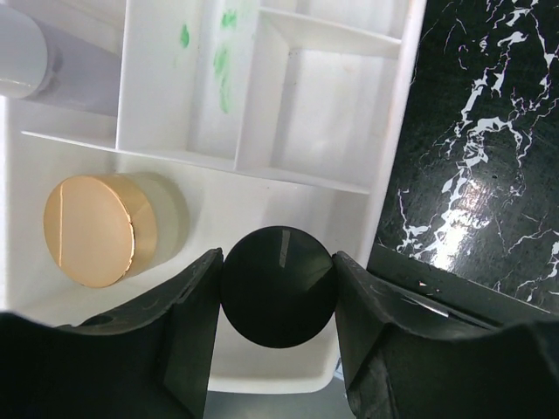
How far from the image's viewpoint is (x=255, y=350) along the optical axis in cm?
17.1

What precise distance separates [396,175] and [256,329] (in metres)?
0.279

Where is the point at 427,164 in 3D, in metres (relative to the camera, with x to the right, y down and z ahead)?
(0.150, -0.049, 0.346)

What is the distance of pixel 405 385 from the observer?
6.1 cm

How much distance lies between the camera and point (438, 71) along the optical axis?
0.330m

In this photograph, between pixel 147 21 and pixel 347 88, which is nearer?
pixel 147 21

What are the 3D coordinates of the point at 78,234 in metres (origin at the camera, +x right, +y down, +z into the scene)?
(-0.097, 0.010, 0.161)

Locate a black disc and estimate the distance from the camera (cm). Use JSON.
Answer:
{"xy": [279, 266], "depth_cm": 12.5}

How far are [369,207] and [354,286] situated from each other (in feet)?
0.180

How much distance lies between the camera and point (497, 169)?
12.96 inches

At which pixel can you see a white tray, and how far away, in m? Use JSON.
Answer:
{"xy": [301, 86], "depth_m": 0.167}

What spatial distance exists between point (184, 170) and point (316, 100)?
0.081m

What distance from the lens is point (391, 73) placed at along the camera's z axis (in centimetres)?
15.3

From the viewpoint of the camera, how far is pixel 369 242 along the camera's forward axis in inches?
5.93

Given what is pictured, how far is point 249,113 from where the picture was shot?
138 millimetres

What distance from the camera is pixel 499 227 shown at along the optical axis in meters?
0.337

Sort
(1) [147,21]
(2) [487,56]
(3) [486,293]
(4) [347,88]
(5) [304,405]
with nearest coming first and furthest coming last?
(1) [147,21] → (4) [347,88] → (2) [487,56] → (3) [486,293] → (5) [304,405]

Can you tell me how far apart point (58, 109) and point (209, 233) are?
93 millimetres

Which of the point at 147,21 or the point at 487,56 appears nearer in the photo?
the point at 147,21
